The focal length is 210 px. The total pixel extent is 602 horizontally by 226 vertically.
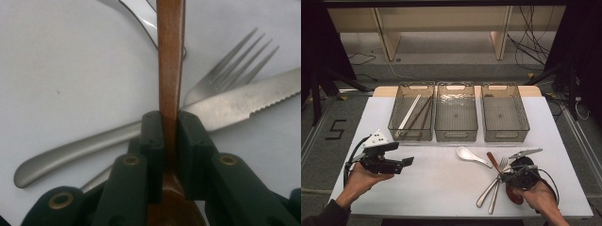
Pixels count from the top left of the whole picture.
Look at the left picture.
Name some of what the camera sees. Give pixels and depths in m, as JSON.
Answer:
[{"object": "steel knife", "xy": [256, 96], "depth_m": 0.124}, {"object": "white table", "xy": [36, 71], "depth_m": 0.172}, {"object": "fork", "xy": [228, 78], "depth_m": 0.139}, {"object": "brown wooden spoon", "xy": [170, 56], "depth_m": 0.085}]

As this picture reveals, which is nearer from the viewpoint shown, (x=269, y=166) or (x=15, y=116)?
(x=269, y=166)

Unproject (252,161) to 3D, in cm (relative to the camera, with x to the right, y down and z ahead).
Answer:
(6.2, 2.9, 12.4)

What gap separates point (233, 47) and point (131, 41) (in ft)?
0.249

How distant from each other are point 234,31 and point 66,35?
0.136 meters

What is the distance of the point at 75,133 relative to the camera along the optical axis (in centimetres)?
15.1

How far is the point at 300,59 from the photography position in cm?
13.3

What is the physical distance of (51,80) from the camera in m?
0.166

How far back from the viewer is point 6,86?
0.570 feet

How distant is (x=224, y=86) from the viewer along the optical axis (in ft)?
0.452

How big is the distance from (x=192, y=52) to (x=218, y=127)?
5.9 centimetres

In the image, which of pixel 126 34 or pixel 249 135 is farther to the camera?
pixel 126 34

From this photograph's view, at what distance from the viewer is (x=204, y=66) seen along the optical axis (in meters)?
0.145

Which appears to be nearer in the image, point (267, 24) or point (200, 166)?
point (200, 166)

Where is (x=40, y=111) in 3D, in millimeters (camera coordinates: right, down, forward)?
(-87, -1, 161)

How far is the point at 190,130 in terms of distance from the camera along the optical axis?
0.080 meters

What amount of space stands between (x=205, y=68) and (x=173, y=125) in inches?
2.81

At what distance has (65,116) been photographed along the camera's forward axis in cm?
15.6
